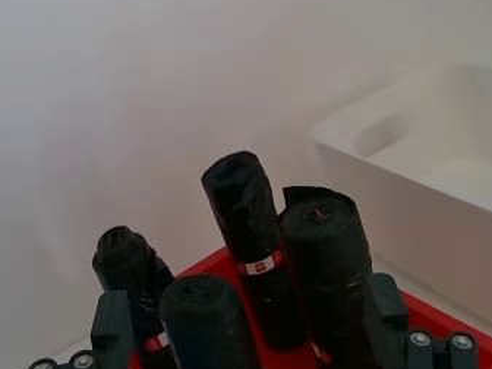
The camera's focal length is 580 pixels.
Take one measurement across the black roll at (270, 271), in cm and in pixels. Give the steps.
Physical size ≈ 15.8 cm
Edges: (225, 157), (299, 345)
Size in the image = √((299 − 225)² + (345 − 157)²) = 202 px
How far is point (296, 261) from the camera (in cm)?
32.2
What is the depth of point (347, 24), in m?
0.623
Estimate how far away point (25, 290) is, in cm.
50.4
